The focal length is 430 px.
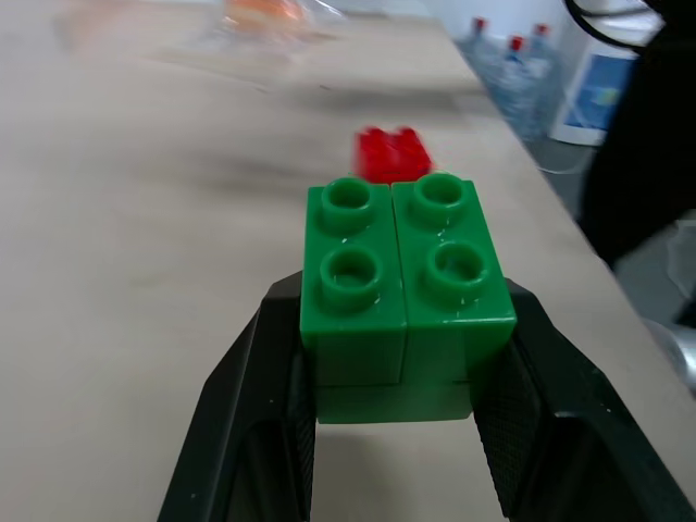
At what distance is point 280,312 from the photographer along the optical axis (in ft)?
0.244

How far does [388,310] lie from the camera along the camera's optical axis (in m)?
0.066

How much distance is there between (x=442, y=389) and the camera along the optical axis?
77mm

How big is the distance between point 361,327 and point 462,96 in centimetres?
32.9

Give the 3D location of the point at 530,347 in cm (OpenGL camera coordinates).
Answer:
(2.8, -1.4, -6.6)

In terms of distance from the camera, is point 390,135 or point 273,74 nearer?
point 390,135

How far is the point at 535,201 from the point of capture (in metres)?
0.235

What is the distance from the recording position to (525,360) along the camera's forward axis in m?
0.064

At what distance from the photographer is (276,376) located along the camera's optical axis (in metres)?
0.061

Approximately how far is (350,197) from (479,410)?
4.8 centimetres

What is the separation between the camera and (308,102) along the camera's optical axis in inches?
12.30

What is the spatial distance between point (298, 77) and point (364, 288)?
328 mm

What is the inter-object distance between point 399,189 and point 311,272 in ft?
0.080

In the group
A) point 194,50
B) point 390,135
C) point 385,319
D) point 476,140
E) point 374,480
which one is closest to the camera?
point 385,319

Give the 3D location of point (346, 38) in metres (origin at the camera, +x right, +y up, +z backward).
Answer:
(0.000, 0.231, -0.442)

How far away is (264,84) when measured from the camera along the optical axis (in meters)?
0.333

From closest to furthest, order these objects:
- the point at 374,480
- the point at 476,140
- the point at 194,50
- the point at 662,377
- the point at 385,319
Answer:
the point at 385,319, the point at 374,480, the point at 662,377, the point at 476,140, the point at 194,50

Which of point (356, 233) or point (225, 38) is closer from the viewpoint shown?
point (356, 233)

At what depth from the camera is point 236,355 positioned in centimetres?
6.8

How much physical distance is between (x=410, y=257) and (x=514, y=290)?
22 mm

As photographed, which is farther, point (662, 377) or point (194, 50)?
point (194, 50)

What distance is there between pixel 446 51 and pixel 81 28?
1.175ft

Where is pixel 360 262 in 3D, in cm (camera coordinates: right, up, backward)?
(0.2, 0.0, -6.9)
